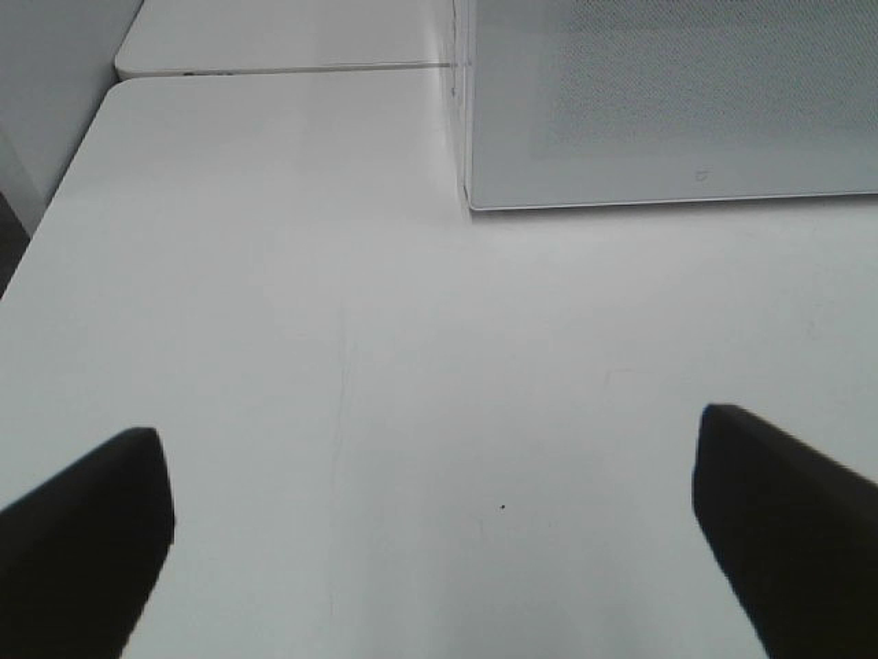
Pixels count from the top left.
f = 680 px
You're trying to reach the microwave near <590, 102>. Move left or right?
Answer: right
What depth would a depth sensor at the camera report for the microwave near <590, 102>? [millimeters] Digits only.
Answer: 456
